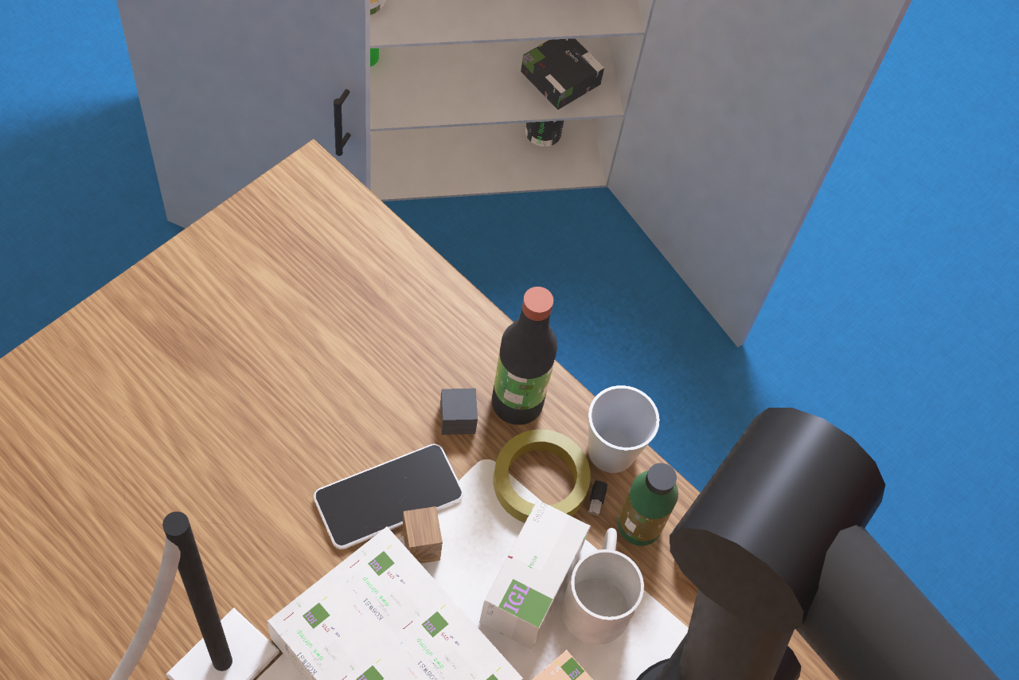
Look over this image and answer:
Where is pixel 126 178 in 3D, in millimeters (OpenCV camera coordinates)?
(-709, -299, 2573)

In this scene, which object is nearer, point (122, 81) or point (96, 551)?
point (96, 551)

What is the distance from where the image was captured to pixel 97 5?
9.066 ft

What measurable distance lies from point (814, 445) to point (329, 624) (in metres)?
0.621

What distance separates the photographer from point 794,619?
3.074 ft

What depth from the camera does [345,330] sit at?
161.7 cm

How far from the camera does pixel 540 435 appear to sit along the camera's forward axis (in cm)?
154.4

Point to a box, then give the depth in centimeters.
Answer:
[533, 574], 141.3 centimeters

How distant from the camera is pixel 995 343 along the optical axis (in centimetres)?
256.4

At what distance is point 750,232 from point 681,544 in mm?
1391

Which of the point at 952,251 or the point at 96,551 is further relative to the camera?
the point at 952,251

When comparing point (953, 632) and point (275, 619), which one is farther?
point (275, 619)

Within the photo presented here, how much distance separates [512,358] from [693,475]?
100.1cm

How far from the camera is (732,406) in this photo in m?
2.453

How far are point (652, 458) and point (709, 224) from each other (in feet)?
2.957

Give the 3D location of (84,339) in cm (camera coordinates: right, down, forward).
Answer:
(-48.4, 0.0, 158.2)

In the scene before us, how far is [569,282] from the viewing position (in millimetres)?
2548

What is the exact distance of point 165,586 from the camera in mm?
1126
